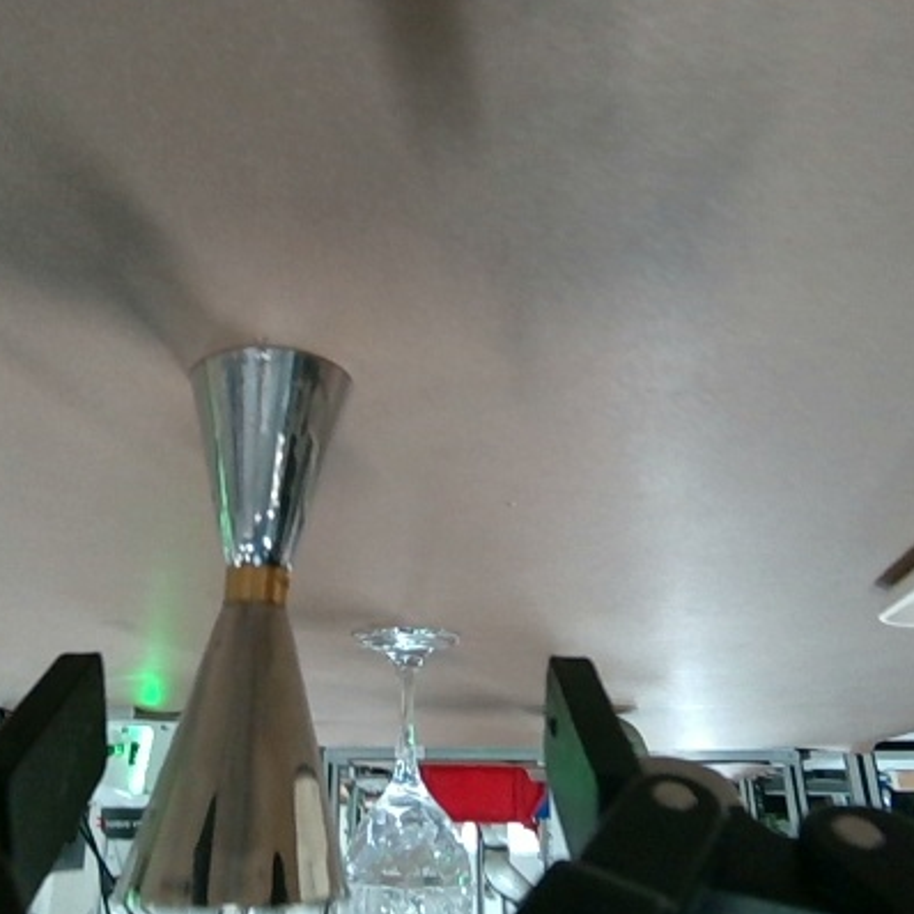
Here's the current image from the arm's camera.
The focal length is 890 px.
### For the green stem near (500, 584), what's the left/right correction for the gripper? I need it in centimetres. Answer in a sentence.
This image doesn't seem to have a green stem in it.

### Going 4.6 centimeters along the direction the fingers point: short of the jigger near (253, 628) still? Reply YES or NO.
NO.

